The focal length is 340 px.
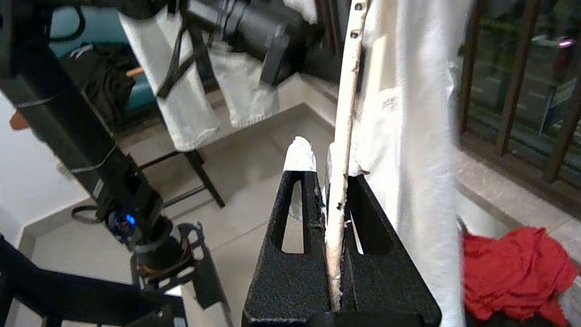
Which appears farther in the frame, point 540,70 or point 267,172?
point 267,172

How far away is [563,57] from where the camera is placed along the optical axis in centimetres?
66.6

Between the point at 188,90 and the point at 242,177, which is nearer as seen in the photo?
the point at 188,90

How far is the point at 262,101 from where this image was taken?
42.33 inches

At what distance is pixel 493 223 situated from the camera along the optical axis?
84.6cm

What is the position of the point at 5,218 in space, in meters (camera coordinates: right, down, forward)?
(-1.210, 0.235, 1.420)

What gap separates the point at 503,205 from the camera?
0.804m

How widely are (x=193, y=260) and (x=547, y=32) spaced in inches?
33.14

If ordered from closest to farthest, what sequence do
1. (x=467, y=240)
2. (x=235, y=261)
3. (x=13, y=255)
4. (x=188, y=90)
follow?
(x=13, y=255), (x=467, y=240), (x=188, y=90), (x=235, y=261)

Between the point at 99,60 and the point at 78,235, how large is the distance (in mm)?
876

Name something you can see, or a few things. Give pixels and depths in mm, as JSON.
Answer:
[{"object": "red cloth", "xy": [516, 273], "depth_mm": 586}]

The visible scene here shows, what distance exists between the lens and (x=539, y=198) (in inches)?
30.98

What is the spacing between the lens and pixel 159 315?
296mm

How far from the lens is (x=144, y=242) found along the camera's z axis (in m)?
0.582

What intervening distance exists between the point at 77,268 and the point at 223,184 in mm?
684

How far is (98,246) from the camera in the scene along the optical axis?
1.450 metres

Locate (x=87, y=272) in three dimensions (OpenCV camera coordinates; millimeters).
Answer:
(-817, 435, 1347)

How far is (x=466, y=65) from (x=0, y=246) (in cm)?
98.5
